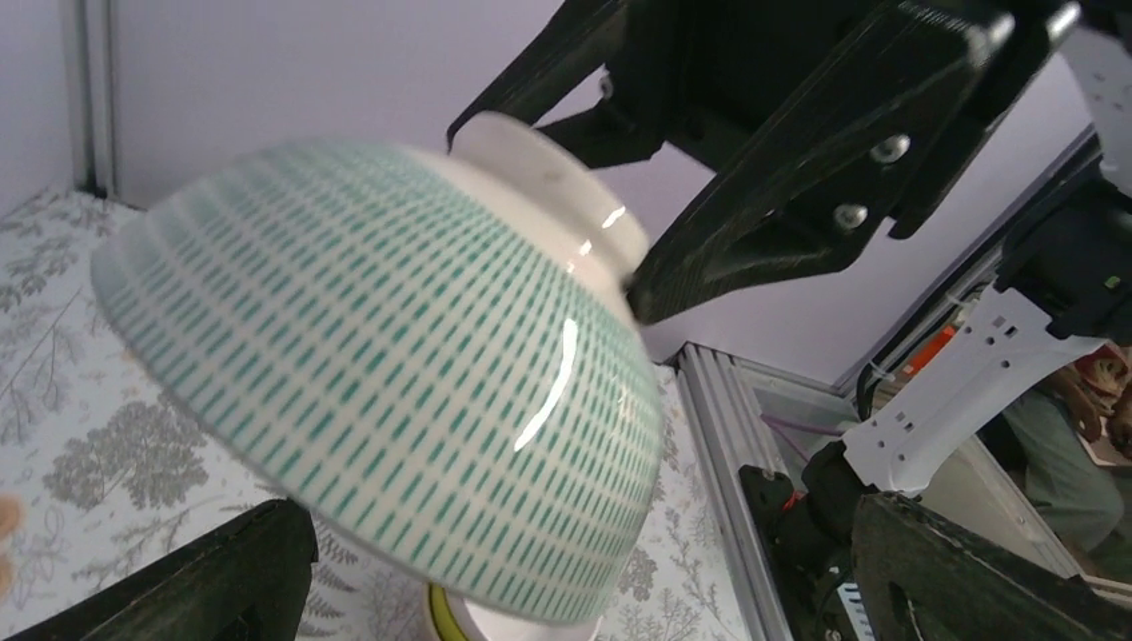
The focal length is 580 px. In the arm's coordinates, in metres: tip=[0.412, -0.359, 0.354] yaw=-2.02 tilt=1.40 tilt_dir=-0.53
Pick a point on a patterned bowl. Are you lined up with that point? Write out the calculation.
Patterned bowl: at (359, 294)
Going straight down, the gripper lands at: (579, 528)
Gap right in the image: about -0.043 m
Gap up in the image: about 0.002 m
Image right, in the arm's axes = (cos(yaw), sin(yaw)) = (cos(-2.02), sin(-2.02)) = (-0.434, -0.901)
Image up, in the arm's axes = (-sin(yaw), cos(yaw)) = (0.901, -0.434)
Move = gap right * image right + gap up * image up = -0.043 * (-0.434, -0.901) + 0.002 * (0.901, -0.434) = (0.020, 0.038) m
Goal = tip + move = (0.412, -0.359) + (0.020, 0.038) = (0.432, -0.321) m
Length of the move = sqrt(0.020^2 + 0.038^2) = 0.043 m
Lined up (within 0.02 m)? 0.043 >= 0.02, so no
